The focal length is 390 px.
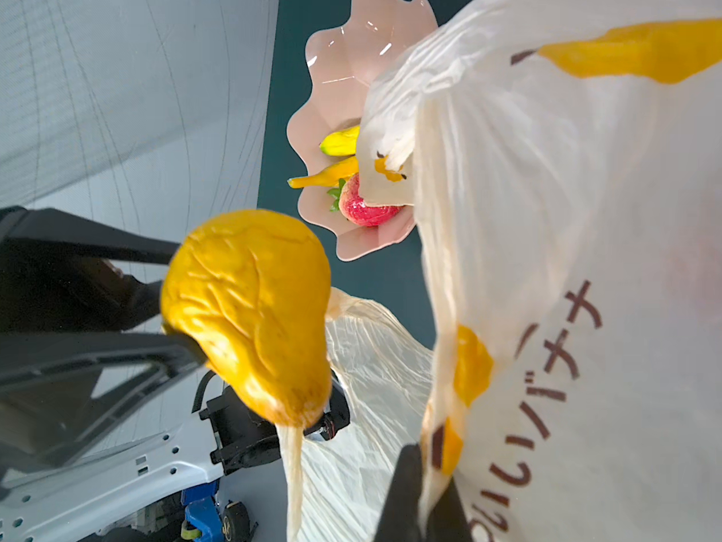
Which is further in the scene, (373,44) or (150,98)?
(150,98)

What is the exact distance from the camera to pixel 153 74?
1.985ft

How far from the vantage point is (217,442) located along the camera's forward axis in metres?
0.439

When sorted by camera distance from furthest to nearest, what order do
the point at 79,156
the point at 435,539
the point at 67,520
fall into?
the point at 79,156 → the point at 67,520 → the point at 435,539

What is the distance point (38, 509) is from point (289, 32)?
1.999ft

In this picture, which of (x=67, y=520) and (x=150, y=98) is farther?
(x=150, y=98)

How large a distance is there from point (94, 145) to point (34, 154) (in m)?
0.067

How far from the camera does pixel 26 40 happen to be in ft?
1.715

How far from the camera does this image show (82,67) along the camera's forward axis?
1.839 feet

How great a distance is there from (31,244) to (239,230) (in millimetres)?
79

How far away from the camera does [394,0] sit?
1.239ft

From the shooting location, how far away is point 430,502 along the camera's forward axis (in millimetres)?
74

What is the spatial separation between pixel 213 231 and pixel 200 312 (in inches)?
1.27

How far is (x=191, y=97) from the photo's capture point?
64.3 cm

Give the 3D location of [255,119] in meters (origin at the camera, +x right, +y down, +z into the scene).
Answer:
(-0.184, -0.255, 0.709)

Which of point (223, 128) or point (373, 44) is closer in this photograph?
point (373, 44)

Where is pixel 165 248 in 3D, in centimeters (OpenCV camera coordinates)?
(-7.5, -0.9, 16.1)

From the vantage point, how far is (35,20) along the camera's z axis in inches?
20.41

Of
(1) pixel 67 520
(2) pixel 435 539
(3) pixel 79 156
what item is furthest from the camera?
(3) pixel 79 156

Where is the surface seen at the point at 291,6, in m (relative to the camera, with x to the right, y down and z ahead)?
(-0.103, -0.384, 0.599)

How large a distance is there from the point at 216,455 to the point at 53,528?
5.15 inches

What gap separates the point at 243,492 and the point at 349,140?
0.734m

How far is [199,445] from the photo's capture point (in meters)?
0.432
